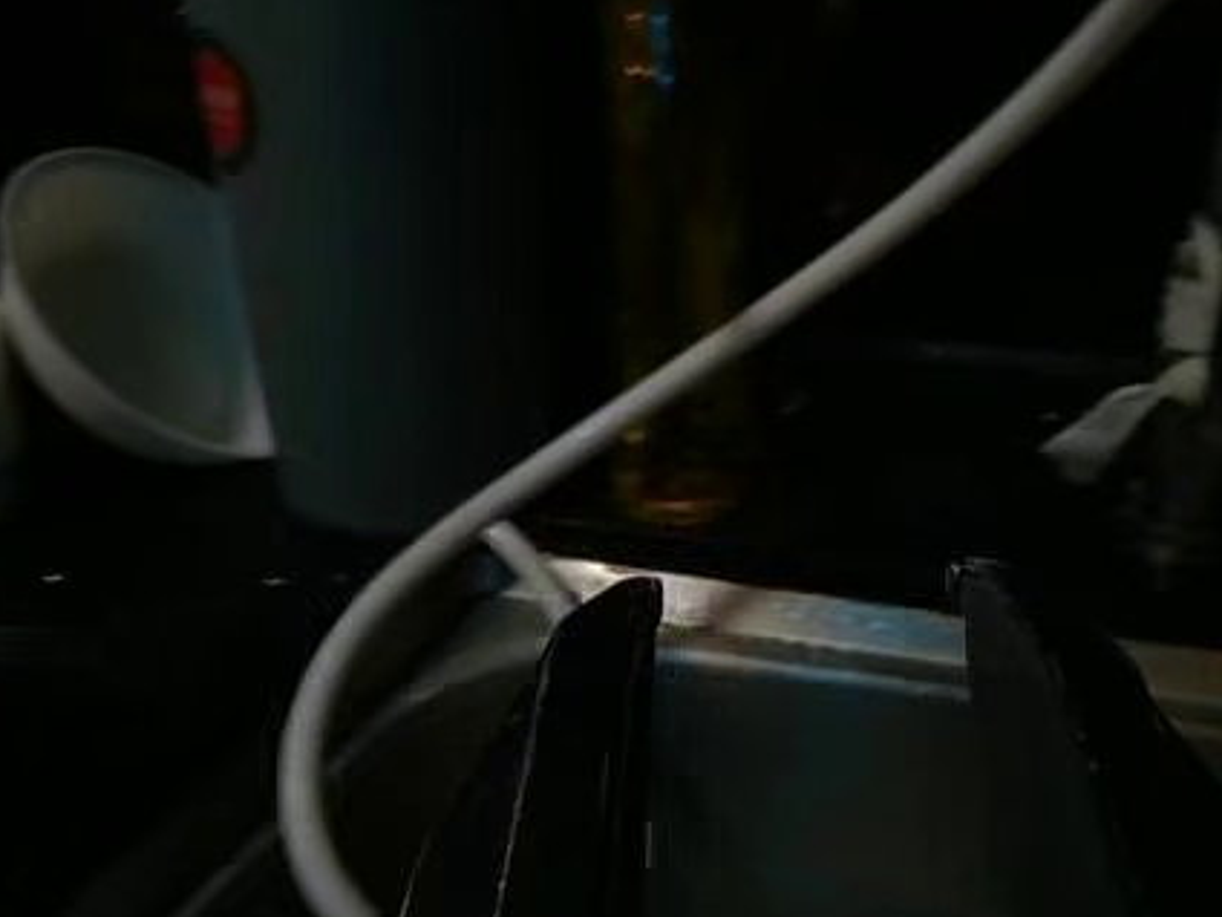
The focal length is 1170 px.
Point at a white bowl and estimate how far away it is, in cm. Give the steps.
Position in the image: (116, 252)
Endpoints: (88, 148), (155, 458)
Apparent span = √((155 − 88)² + (458 − 148)²) = 317 px
True span ≈ 13.1 cm
Depth = focal length × true span ÷ apparent span = 1170 × 13.1 ÷ 317 = 48.4 cm
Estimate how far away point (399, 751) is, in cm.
38.3
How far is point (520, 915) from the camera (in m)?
0.067
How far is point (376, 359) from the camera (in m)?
0.411
